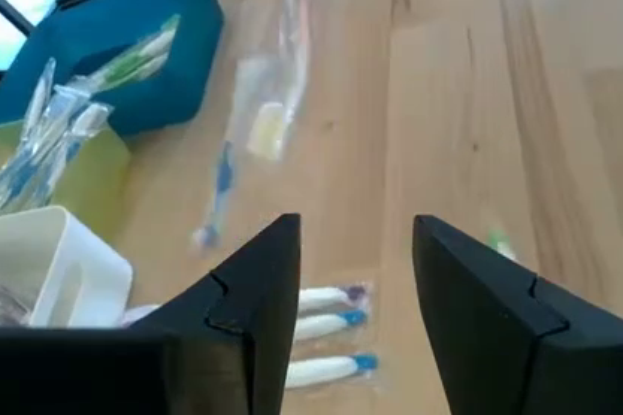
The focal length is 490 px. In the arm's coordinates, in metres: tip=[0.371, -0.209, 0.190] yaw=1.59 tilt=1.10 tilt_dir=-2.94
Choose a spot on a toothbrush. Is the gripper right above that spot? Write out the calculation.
Toothbrush: at (327, 369)
Going straight down, the gripper lands: below the image
Error right in the image ≈ -0.068 m
Error up in the image ≈ 0.032 m
Image right, in the arm's axes = (cos(yaw), sin(yaw)) = (cos(1.59), sin(1.59)) = (-0.019, 1.000)
Image up, in the arm's axes = (-sin(yaw), cos(yaw)) = (-1.000, -0.019)
Move = error right * image right + error up * image up = -0.068 * (-0.019, 1.000) + 0.032 * (-1.000, -0.019) = (-0.031, -0.069) m
New position = tip + move = (0.371, -0.209) + (-0.031, -0.069) = (0.340, -0.278) m
Length of the move = sqrt((-0.031)^2 + (-0.069)^2) = 0.076 m
Lined up (within 0.02 m)? 0.076 >= 0.02, so no
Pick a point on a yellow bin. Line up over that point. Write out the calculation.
Yellow bin: at (88, 190)
Going straight down, the gripper lands: below the image
Error right in the image ≈ -0.268 m
Error up in the image ≈ 0.189 m
Image right, in the arm's axes = (cos(yaw), sin(yaw)) = (cos(1.59), sin(1.59)) = (-0.019, 1.000)
Image up, in the arm's axes = (-sin(yaw), cos(yaw)) = (-1.000, -0.019)
Move = error right * image right + error up * image up = -0.268 * (-0.019, 1.000) + 0.189 * (-1.000, -0.019) = (-0.184, -0.272) m
New position = tip + move = (0.371, -0.209) + (-0.184, -0.272) = (0.187, -0.481) m
Length of the move = sqrt((-0.184)^2 + (-0.272)^2) = 0.328 m
Already lined up (within 0.02 m)? 0.328 >= 0.02, so no
